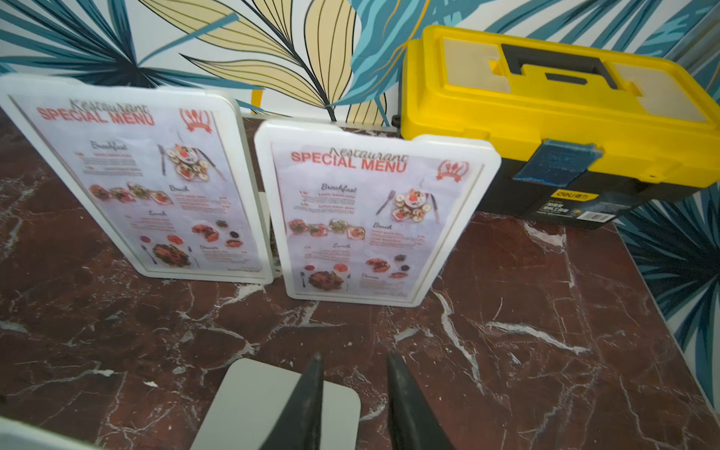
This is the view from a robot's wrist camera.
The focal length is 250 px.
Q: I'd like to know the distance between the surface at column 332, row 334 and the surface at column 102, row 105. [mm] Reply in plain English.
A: Straight-line distance, the surface at column 332, row 334 to the surface at column 102, row 105: 290 mm.
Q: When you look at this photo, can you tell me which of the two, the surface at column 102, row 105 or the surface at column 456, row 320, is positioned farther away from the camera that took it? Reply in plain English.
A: Of the surface at column 102, row 105 and the surface at column 456, row 320, the more remote from the camera is the surface at column 456, row 320.
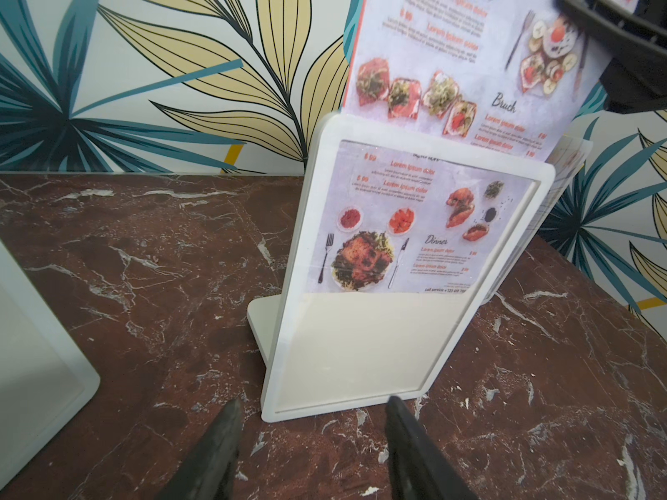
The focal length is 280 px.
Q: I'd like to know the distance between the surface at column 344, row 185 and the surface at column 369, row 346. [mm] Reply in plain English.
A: Straight-line distance, the surface at column 344, row 185 to the surface at column 369, row 346: 128 mm.
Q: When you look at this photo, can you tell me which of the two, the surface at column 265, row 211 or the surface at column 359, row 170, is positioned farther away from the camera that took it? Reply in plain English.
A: Of the surface at column 265, row 211 and the surface at column 359, row 170, the more remote from the camera is the surface at column 265, row 211.
